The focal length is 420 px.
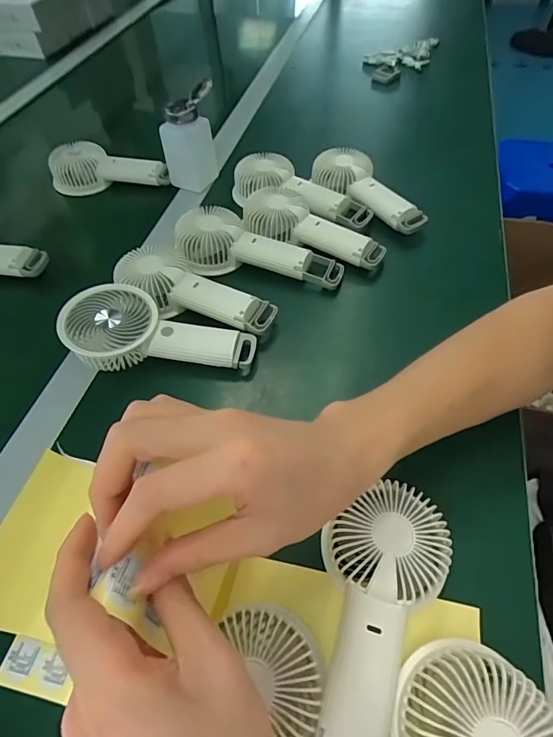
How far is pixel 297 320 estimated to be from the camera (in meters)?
0.46

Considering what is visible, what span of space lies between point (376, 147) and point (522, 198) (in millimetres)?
416

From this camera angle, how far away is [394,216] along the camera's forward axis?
1.676 ft

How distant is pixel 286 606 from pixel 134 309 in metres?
0.30

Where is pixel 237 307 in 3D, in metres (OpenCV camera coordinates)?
(-0.040, -0.062, 0.430)

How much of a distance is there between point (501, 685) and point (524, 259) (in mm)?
795

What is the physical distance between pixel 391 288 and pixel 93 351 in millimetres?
321

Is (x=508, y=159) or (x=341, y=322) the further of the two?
(x=508, y=159)

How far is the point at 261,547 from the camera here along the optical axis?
0.679 feet

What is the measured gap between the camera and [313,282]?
47.3 centimetres

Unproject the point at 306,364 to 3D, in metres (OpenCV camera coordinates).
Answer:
(0.030, -0.004, 0.423)

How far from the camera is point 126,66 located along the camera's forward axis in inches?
45.73

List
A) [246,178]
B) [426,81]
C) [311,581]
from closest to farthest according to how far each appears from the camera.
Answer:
[311,581], [246,178], [426,81]

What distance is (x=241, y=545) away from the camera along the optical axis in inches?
8.09

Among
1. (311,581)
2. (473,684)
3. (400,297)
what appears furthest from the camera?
(400,297)

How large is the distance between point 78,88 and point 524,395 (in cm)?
118.0

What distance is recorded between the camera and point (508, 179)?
102.7 centimetres

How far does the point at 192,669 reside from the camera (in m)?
0.18

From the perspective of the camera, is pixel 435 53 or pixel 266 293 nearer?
pixel 266 293

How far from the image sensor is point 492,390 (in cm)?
30.0

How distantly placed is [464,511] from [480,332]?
0.18 metres

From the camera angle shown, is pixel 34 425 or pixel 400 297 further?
pixel 400 297

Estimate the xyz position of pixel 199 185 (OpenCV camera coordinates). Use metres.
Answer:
(-0.109, -0.260, 0.599)
